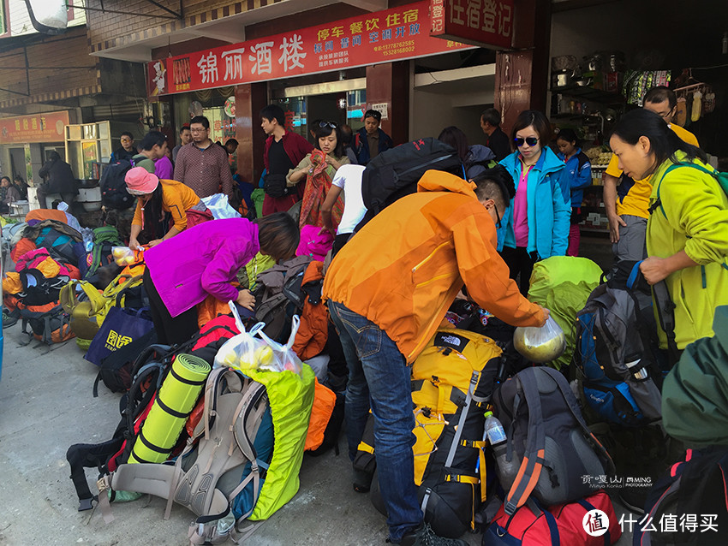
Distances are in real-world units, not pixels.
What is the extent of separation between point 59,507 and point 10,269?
6572mm

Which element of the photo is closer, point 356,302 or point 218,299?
point 356,302

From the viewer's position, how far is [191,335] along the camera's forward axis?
11.6ft

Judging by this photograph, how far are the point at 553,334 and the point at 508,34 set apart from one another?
4.12m

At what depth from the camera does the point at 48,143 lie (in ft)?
60.0

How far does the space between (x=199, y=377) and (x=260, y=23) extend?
25.0 feet

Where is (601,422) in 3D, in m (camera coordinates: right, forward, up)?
(1.23, 2.75, -0.77)

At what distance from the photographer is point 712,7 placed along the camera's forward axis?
8.12m

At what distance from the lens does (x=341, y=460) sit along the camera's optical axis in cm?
310

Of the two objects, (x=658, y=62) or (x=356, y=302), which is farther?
(x=658, y=62)

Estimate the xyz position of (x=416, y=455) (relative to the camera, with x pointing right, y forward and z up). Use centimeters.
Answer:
(24, 242, -83)

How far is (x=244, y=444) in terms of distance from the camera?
98.3 inches

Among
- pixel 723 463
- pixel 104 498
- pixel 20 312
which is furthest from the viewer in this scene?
pixel 20 312

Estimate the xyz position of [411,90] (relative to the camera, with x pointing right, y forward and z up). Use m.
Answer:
(0.67, 7.52, 2.58)

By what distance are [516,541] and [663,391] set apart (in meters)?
1.01

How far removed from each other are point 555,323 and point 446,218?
87cm

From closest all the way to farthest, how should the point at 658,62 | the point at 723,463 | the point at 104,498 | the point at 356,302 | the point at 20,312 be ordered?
the point at 723,463 < the point at 356,302 < the point at 104,498 < the point at 20,312 < the point at 658,62

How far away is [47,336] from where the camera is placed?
5.19 metres

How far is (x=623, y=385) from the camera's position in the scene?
2.51 metres

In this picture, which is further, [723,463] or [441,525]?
[441,525]

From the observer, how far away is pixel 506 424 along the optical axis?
2.40m

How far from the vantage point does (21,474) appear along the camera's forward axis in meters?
3.04

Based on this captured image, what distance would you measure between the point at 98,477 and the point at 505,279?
7.39ft
